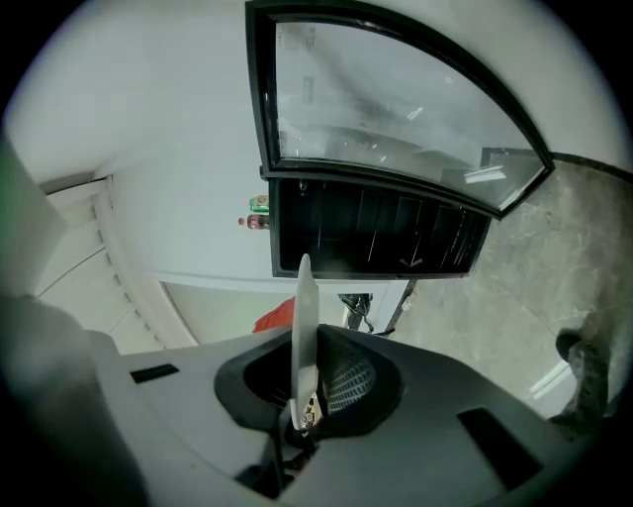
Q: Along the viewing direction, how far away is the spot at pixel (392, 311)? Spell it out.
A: One thousand one hundred thirty-two millimetres.
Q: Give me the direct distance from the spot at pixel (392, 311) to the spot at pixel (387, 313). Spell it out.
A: Forty-five millimetres.
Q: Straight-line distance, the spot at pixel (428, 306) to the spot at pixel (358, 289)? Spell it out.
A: Five hundred forty-nine millimetres.
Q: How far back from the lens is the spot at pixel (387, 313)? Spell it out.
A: One thousand one hundred forty-three millimetres.
